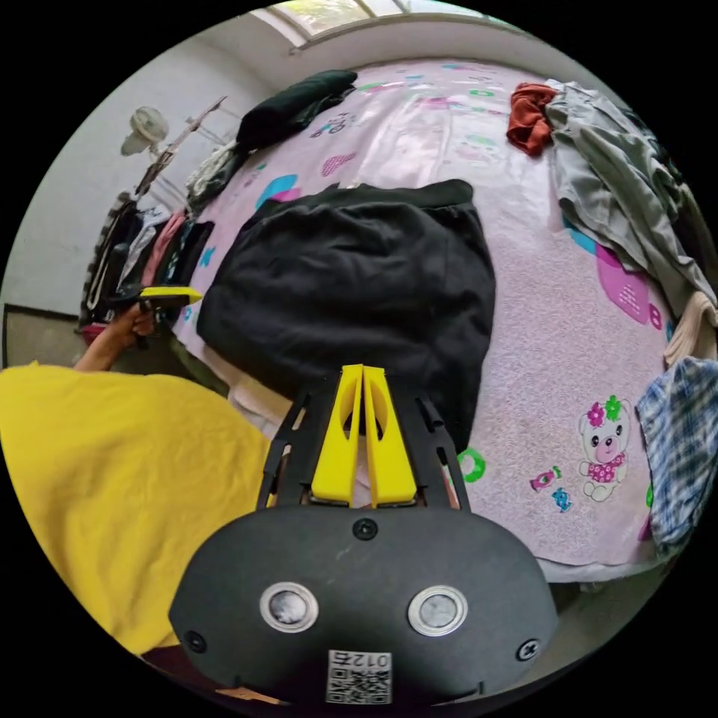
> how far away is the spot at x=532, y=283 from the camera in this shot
Looks like 18.0 centimetres.
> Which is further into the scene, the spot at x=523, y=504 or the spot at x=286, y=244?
The spot at x=286, y=244 is deeper.
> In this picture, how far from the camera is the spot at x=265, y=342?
Close to 23.2 centimetres.
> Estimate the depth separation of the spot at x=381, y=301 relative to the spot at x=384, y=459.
It's 13.0 centimetres farther away.
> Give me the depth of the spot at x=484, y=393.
19.2 centimetres.
